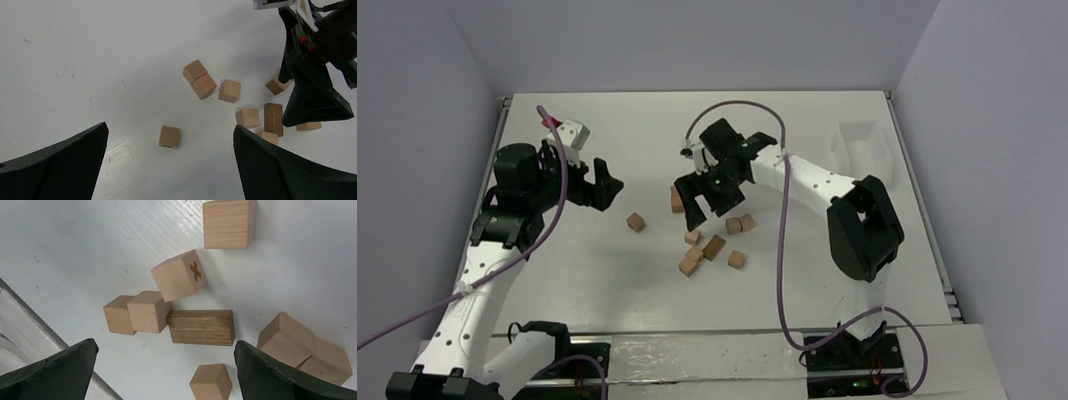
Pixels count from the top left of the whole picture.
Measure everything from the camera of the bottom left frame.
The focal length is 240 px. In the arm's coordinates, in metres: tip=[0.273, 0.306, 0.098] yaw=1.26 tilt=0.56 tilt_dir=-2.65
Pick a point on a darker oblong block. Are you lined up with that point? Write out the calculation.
Darker oblong block: pixel (201, 327)
Where the gripper would land: (207, 293)
Gap right in the picture: about 0.000 m
Gap up in the picture: about -0.027 m
Picture right, in the arm's axes = (cos(yaw), sin(yaw)) = (cos(1.26), sin(1.26)) = (0.306, 0.952)
Picture up, in the arm's axes = (-sin(yaw), cos(yaw)) = (-0.952, 0.306)
Move = gap right * picture right + gap up * picture up = 0.000 * (0.306, 0.952) + (-0.027) * (-0.952, 0.306) = (0.026, -0.008) m
New position = tip + move = (0.273, 0.306) + (0.026, -0.008) = (0.299, 0.298) m
Length of the move = sqrt(0.026^2 + (-0.008)^2) = 0.027 m
Lined up (within 0.02 m)? 0.027 >= 0.02, so no
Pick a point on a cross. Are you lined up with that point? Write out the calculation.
Cross: pixel (179, 276)
Where the gripper would land: (207, 293)
Gap right in the picture: about -0.014 m
Gap up in the picture: about 0.025 m
Picture right, in the arm's axes = (cos(yaw), sin(yaw)) = (cos(1.26), sin(1.26)) = (0.306, 0.952)
Picture up, in the arm's axes = (-sin(yaw), cos(yaw)) = (-0.952, 0.306)
Move = gap right * picture right + gap up * picture up = -0.014 * (0.306, 0.952) + 0.025 * (-0.952, 0.306) = (-0.028, -0.006) m
New position = tip + move = (0.273, 0.306) + (-0.028, -0.006) = (0.245, 0.300) m
Length of the move = sqrt((-0.028)^2 + (-0.006)^2) = 0.029 m
Lined up (within 0.02 m)? 0.029 >= 0.02, so no
